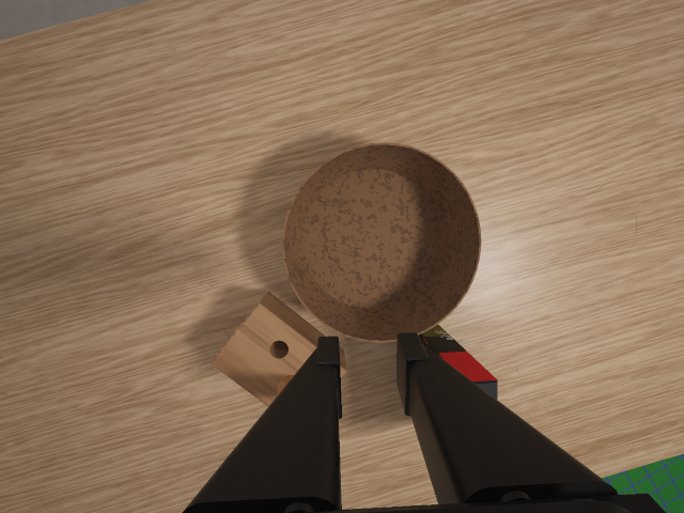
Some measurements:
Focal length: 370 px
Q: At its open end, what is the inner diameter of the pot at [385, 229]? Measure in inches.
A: 4.1
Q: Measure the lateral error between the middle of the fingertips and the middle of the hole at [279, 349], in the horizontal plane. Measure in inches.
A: 1.9
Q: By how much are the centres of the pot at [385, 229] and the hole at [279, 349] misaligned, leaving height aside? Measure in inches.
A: 3.3
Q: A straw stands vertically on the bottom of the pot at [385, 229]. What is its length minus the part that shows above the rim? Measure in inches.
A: 1.6
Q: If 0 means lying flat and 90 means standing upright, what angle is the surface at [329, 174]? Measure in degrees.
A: 77
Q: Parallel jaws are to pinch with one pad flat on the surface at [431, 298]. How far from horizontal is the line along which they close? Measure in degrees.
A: 12
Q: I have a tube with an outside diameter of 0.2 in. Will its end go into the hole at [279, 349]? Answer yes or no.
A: yes
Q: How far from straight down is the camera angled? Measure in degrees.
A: 7
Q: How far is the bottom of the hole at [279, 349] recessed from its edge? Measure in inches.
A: 0.5
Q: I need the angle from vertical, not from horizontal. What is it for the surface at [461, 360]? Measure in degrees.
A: 0
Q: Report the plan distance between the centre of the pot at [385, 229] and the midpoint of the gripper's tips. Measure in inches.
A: 1.4
